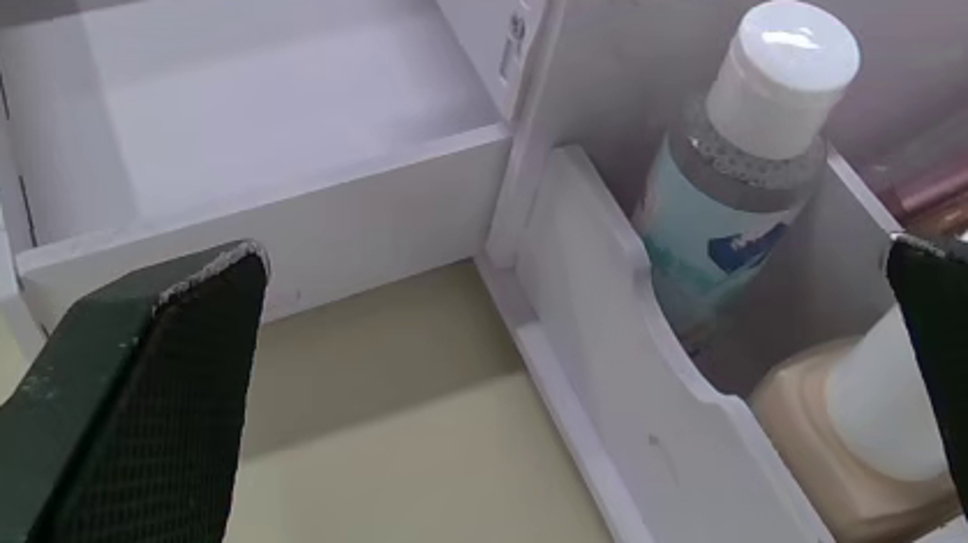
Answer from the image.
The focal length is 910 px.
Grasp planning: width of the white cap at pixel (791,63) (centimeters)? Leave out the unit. 2
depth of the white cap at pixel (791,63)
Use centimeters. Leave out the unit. 16
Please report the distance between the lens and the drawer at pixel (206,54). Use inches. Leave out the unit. 11
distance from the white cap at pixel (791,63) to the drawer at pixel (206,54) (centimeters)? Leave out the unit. 18
